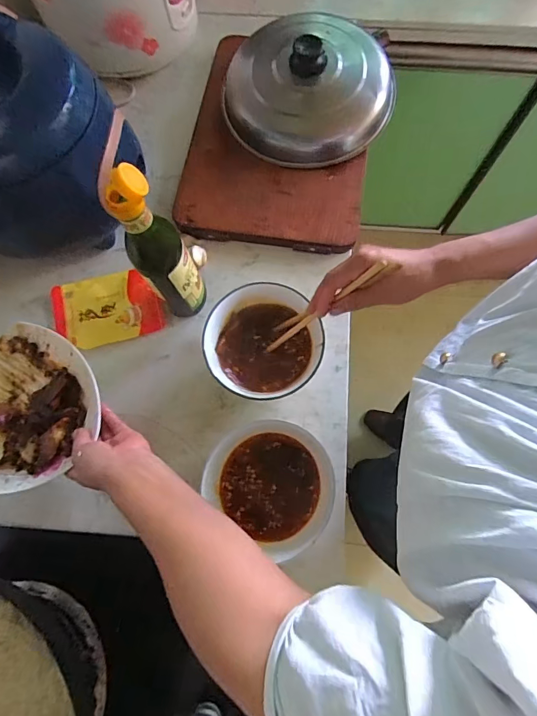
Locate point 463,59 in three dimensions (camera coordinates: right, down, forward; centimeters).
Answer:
(40.5, -62.7, 75.3)

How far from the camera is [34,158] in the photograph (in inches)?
17.17

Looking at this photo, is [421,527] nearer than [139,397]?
Yes

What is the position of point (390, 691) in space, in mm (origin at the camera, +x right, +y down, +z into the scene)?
(56, 147, 199)

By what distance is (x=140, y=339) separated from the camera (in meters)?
0.570

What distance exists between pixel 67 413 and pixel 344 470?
0.345 meters

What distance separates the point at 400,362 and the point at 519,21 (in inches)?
34.65

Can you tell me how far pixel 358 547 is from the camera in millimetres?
1216

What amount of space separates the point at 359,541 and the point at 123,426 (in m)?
0.962

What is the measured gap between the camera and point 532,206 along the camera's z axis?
1173mm

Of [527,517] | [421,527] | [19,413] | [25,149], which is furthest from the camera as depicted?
[19,413]

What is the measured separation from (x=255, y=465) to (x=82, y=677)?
266mm

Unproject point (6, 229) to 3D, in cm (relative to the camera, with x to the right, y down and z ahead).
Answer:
(-30.1, -15.3, 46.2)

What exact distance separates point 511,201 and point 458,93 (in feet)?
1.256

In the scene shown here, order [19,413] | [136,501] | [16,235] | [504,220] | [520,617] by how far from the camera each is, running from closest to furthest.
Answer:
[520,617], [136,501], [16,235], [19,413], [504,220]

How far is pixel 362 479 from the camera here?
113.0 cm

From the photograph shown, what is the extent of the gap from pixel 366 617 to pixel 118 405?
1.337 feet

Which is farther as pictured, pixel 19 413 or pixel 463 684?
pixel 19 413

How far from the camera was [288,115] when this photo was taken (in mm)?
551

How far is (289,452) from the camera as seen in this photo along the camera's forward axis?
0.512 m

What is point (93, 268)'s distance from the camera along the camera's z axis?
59.6cm

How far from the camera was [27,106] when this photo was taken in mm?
426
